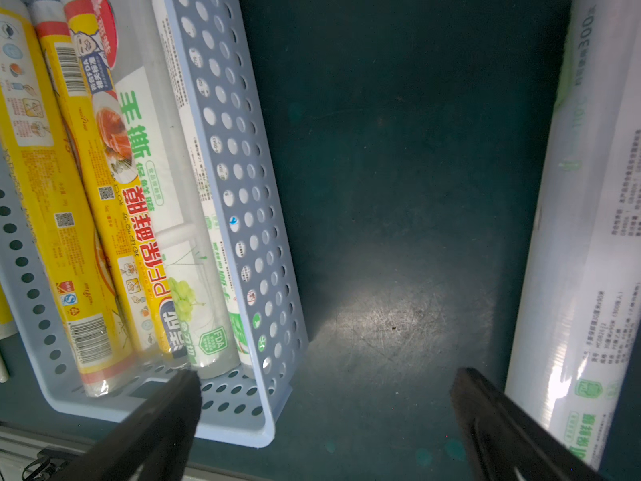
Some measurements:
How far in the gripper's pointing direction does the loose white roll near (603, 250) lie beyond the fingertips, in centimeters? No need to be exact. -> Approximately 5 centimeters.
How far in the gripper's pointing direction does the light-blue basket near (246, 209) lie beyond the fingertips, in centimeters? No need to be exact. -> Approximately 10 centimeters.
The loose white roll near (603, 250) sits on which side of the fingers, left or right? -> Right.
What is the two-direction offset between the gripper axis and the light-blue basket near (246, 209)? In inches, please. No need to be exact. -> Left 2 inches, then up 1 inch.
